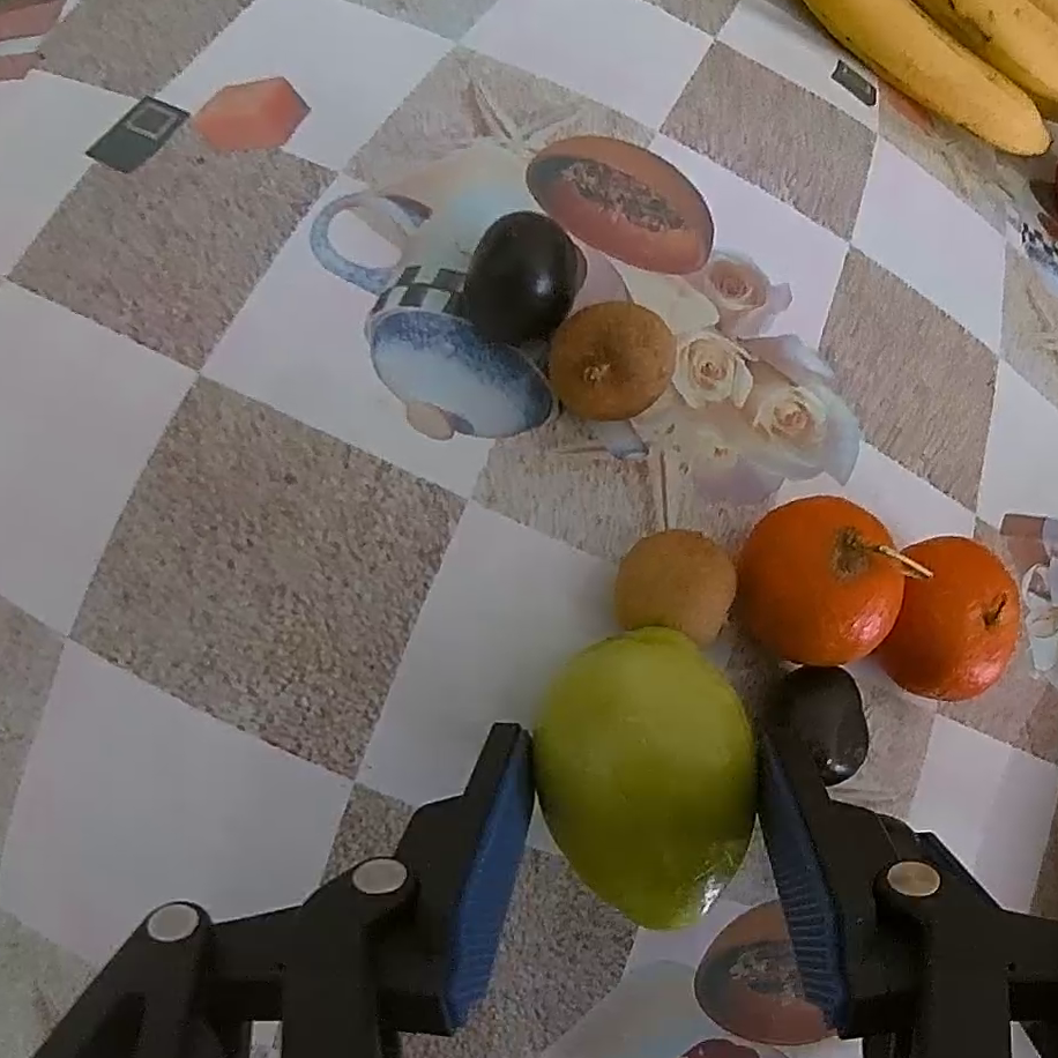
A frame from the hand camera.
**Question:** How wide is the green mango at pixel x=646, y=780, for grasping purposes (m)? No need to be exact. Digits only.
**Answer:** 0.04

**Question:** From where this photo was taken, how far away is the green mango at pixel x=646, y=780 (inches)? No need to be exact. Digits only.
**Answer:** 4

